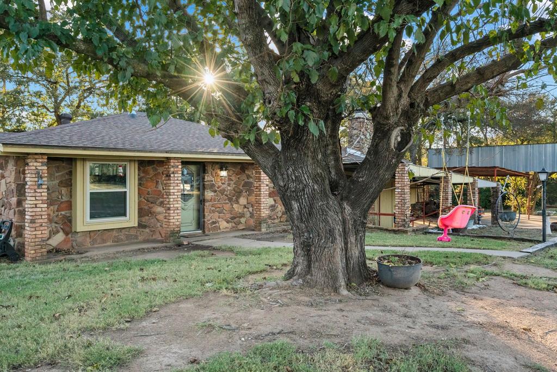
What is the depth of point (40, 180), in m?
7.66
